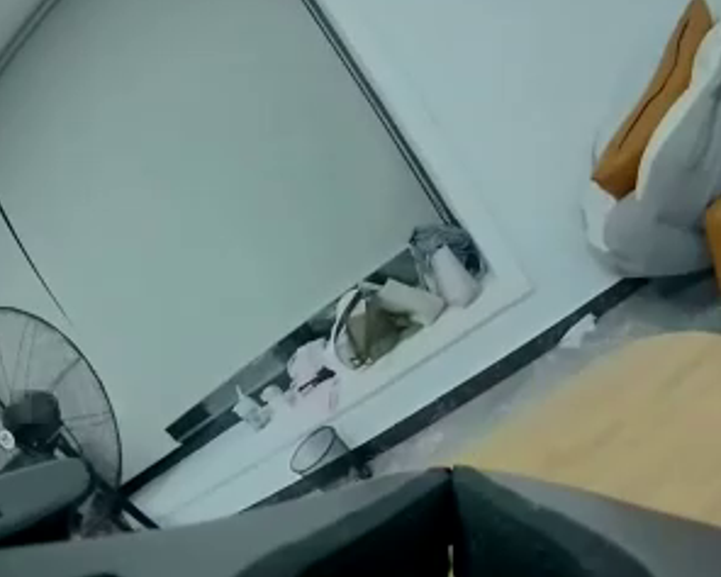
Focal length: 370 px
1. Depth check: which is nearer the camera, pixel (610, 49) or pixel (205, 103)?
That's pixel (610, 49).
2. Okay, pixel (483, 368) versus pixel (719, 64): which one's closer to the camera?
Pixel (719, 64) is nearer the lens.
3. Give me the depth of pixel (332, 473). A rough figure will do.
It's 5 feet away.
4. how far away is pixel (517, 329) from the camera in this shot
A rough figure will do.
Pixel (517, 329) sits about 4 feet away.
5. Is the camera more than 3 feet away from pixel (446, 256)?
yes
